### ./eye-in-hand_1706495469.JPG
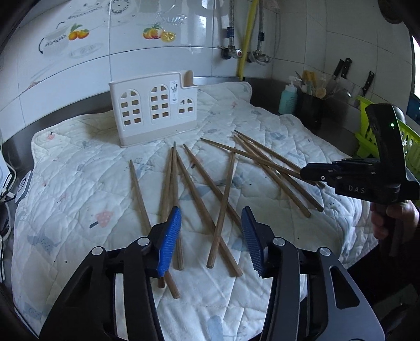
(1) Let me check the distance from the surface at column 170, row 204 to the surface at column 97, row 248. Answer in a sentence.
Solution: A straight line from the surface at column 170, row 204 to the surface at column 97, row 248 would be 13.7 cm long.
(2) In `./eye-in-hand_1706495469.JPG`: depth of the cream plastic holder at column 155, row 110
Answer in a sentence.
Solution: The estimated depth of the cream plastic holder at column 155, row 110 from the camera is 30.3 cm.
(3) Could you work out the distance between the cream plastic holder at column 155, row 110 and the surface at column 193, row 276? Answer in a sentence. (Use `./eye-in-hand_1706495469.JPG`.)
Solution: Measured point to point, the cream plastic holder at column 155, row 110 and the surface at column 193, row 276 are 30.0 cm apart.
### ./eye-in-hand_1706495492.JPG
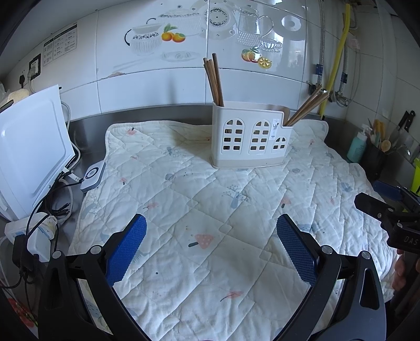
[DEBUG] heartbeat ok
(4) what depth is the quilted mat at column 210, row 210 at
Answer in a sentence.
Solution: In this image, the depth of the quilted mat at column 210, row 210 is roughly 26.7 cm.
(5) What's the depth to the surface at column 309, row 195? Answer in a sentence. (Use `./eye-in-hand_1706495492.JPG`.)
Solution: Judging by eye, the surface at column 309, row 195 is 30.0 cm from the camera.
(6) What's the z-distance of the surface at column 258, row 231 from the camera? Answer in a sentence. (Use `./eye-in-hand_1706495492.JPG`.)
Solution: The z-distance from the camera to the surface at column 258, row 231 is 23.4 cm.
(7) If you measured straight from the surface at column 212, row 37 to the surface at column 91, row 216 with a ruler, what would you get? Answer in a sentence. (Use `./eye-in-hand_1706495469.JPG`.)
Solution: In the real scene, the surface at column 212, row 37 and the surface at column 91, row 216 are separated by 58.2 cm, point to point.
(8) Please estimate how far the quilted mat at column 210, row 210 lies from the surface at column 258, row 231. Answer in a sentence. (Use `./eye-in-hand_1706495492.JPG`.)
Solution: The quilted mat at column 210, row 210 and the surface at column 258, row 231 sit about 8.8 cm from each other.
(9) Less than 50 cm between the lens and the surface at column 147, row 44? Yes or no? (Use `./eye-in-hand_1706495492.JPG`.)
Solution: Yes
